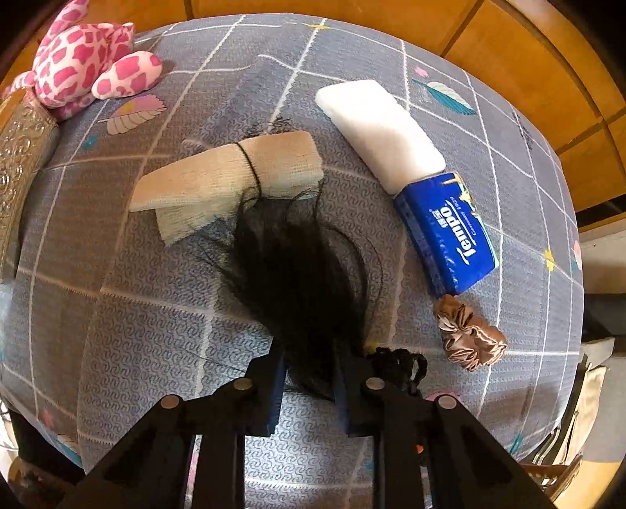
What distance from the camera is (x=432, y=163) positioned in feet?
0.449

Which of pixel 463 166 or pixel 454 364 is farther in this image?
pixel 463 166

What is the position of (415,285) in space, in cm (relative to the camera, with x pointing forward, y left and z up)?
(14.3, -6.8, -0.7)

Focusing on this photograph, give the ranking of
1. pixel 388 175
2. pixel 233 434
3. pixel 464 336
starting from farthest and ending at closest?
pixel 388 175 > pixel 464 336 > pixel 233 434

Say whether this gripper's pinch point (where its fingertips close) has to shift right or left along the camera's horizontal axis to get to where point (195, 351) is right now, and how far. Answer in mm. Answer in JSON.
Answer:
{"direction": "left", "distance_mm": 64}

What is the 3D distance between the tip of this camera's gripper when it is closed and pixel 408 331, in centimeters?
6.2

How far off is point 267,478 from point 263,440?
0.033 m

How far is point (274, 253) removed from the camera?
0.120m

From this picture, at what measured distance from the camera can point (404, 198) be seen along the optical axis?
5.25 inches

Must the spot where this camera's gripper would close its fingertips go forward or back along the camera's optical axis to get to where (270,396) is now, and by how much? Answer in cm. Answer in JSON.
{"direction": "back", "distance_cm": 5.8}

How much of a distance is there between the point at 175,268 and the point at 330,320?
0.092 metres

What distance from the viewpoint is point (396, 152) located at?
0.446 ft

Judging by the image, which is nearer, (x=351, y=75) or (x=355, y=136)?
(x=355, y=136)

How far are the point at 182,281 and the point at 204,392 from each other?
6.5cm

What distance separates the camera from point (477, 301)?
14.9 cm

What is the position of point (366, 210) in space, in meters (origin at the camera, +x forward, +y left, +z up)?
(0.146, -0.037, 0.040)

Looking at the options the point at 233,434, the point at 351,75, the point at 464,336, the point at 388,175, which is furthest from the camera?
the point at 351,75

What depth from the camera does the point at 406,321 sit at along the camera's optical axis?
0.455 feet

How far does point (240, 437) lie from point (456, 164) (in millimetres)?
231

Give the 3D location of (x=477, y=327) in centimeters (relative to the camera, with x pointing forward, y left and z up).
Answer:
(10.5, -9.2, -2.9)

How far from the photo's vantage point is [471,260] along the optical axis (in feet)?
0.399

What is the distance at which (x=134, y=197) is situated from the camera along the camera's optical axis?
0.098 meters

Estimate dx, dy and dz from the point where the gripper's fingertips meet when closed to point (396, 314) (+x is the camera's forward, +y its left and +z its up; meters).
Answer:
(0.009, -0.053, 0.011)

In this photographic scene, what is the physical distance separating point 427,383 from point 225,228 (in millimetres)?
161

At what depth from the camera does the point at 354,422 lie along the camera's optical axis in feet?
0.202

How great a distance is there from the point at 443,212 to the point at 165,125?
207 mm
